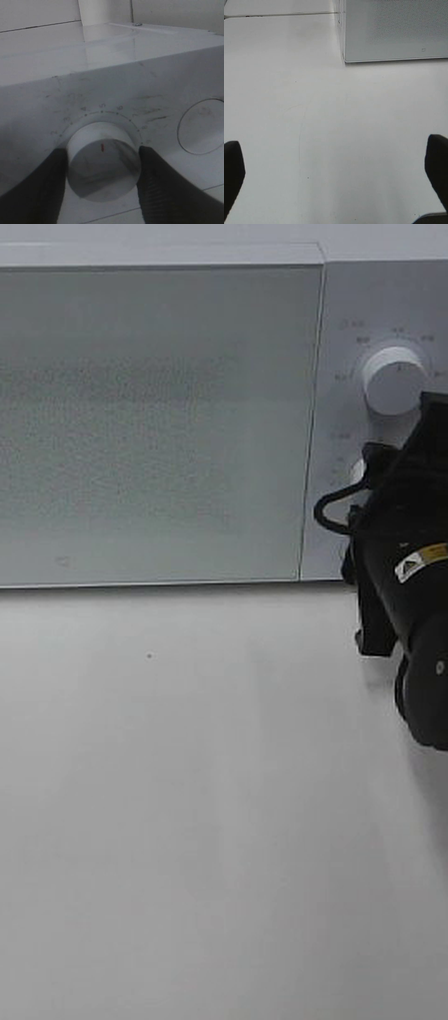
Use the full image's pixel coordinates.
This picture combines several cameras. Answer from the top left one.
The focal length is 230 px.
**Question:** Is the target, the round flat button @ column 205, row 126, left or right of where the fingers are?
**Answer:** right

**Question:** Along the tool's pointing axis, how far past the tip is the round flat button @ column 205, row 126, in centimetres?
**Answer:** 1.9cm

